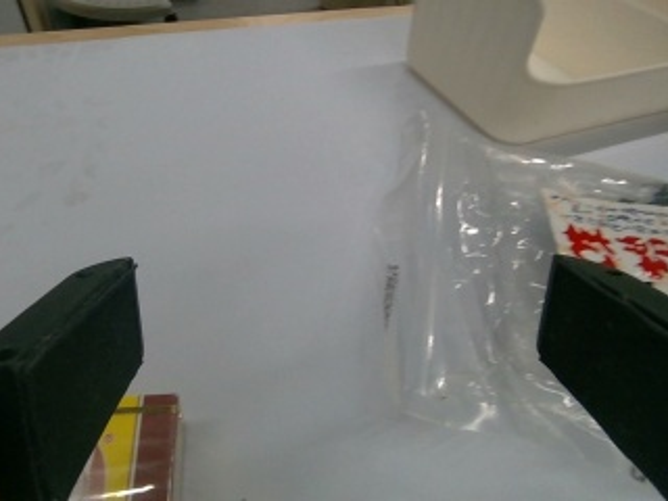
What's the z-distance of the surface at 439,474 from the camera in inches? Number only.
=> 6.3
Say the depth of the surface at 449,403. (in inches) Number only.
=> 7.1
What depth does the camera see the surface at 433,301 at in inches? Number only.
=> 8.4
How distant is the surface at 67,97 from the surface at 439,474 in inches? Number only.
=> 11.7
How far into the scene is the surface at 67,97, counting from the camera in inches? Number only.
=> 10.9
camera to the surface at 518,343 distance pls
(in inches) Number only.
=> 8.1
